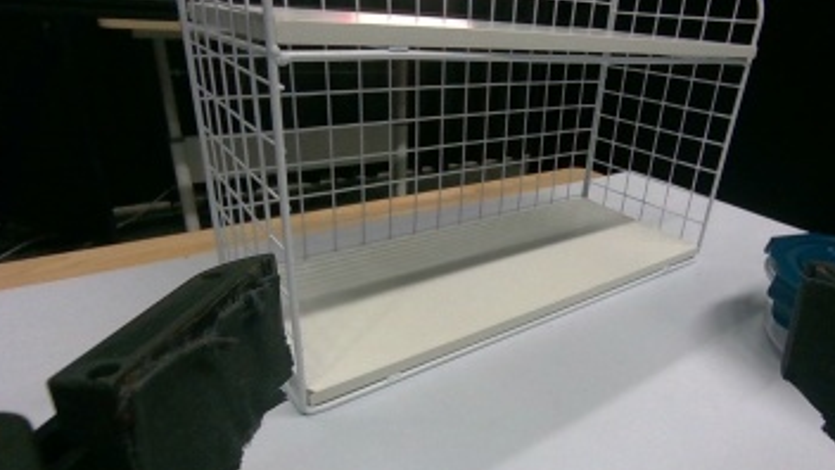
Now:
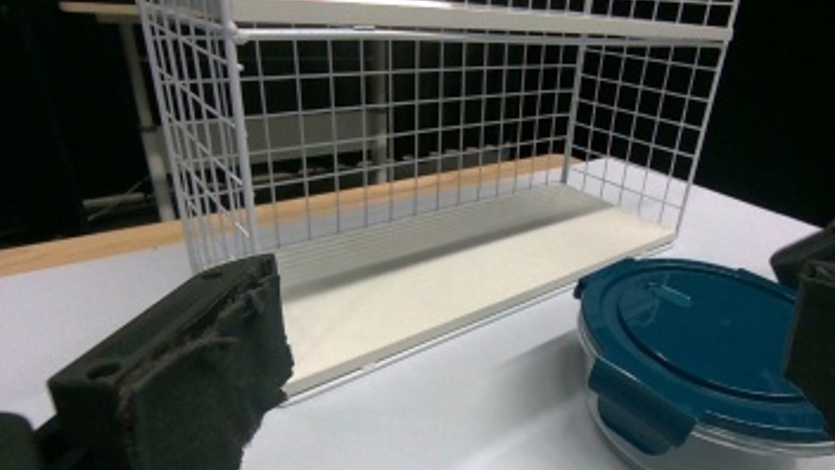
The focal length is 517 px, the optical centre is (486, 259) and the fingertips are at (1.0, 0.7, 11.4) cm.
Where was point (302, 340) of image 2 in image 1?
[328, 350]
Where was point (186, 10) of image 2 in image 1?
[229, 32]
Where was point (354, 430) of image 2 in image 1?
[378, 440]
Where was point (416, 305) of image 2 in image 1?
[439, 316]
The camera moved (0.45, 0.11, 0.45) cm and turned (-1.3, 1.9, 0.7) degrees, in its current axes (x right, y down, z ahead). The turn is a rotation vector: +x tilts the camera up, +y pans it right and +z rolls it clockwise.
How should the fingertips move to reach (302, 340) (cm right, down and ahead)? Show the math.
Same point in image 1: (328, 350)
Lens distortion: small
Corrected for the turn = (328, 350) rotated by (1.3, -1.9, -0.7) degrees = (311, 341)
Parallax in x = 311 − 302 = 9 px, too small to triangulate
Depth by eye ≈ 31.1 cm
Right of the camera = (x − centre x) × depth / focal length = (302 − 486) × 31.1 / 517 = -11.1 cm
Down from the camera = (y − centre y) × depth / focal length = (340 − 259) × 31.1 / 517 = 4.9 cm
Offset = (right, down, depth) − fingertips = (-11.1, 4.9, 31.1) − (1.0, 0.7, 11.4) = (-12.1, 4.2, 19.7) cm
Between the fingers? no
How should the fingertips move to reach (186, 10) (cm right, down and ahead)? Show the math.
Same point in image 1: (229, 32)
Lens distortion: small, but the parallax is too slight for a reliable depth
Depth by eye ≈ 23.3 cm
Right of the camera ≈ -13.7 cm
Down from the camera ≈ -11.3 cm
Offset = (right, down, depth) − fingertips = (-13.7, -11.3, 23.3) − (1.0, 0.7, 11.4) = (-14.7, -12.0, 11.9) cm
Between the fingers? no
